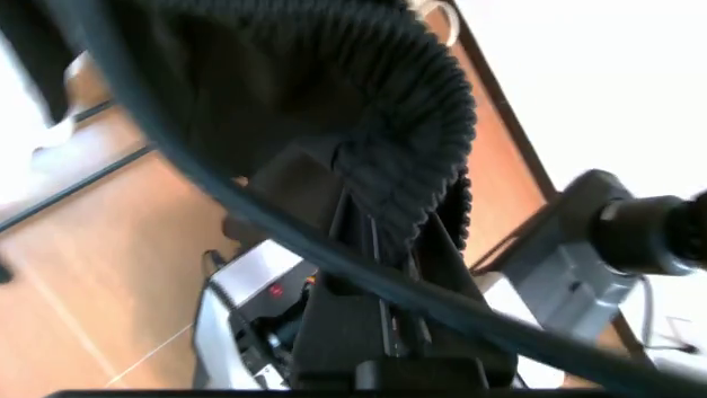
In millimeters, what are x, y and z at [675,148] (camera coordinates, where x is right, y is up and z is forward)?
(958, 151, 1069)

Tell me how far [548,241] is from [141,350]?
111.1 centimetres

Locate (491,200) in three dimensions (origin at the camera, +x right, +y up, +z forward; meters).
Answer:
(0.571, -0.006, 1.500)

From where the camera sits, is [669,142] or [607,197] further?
[669,142]

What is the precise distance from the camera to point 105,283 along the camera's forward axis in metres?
1.025

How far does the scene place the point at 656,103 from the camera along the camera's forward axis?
105.5 centimetres

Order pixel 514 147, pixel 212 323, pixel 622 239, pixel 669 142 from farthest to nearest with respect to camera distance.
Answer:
pixel 514 147 > pixel 669 142 > pixel 212 323 > pixel 622 239

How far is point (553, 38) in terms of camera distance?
1.201 m

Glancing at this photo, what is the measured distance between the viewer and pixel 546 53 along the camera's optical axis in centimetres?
124.5

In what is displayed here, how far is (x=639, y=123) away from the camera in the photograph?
1.117 m

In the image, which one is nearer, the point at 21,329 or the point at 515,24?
the point at 21,329

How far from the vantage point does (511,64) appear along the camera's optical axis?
1377mm

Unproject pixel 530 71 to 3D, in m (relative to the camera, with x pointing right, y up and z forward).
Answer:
(0.651, 0.465, 1.330)

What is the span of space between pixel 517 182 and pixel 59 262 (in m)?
1.618

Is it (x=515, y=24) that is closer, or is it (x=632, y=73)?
(x=632, y=73)

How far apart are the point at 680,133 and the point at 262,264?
1.234 meters

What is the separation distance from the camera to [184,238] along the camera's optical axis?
43.33 inches

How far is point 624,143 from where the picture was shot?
1.183 metres

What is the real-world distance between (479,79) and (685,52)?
0.668 meters

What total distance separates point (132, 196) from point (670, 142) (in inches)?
62.74

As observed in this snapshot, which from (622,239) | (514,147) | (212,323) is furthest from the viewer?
(514,147)

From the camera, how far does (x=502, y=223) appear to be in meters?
1.510

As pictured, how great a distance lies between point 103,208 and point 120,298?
261 mm
